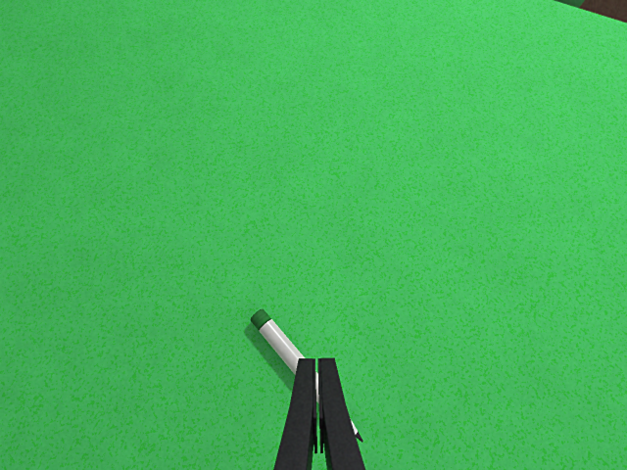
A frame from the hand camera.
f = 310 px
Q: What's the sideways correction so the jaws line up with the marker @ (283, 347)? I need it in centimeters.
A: Left 2.3 centimeters.
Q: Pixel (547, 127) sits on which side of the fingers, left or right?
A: Right.
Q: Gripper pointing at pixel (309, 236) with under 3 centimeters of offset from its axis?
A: Yes.
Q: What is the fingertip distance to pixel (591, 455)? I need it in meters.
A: 0.244 meters.
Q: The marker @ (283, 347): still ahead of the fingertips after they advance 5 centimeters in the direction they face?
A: Yes.
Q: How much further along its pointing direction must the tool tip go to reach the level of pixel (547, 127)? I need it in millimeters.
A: 257 millimeters.
